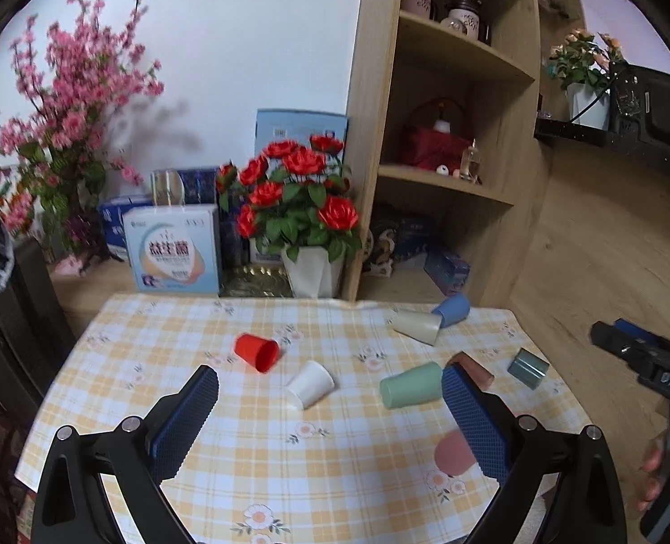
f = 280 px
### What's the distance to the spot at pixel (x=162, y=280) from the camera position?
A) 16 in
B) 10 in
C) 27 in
C) 27 in

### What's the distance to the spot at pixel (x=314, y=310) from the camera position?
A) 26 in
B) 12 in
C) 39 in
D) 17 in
A) 26 in

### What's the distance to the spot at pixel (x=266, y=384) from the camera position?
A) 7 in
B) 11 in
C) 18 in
C) 18 in

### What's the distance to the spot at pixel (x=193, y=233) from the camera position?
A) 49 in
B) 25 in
B) 25 in

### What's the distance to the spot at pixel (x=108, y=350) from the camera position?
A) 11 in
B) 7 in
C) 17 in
C) 17 in

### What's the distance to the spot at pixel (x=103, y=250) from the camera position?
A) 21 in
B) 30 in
B) 30 in

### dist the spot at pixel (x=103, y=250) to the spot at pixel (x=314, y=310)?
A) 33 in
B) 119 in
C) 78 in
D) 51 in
A) 33 in

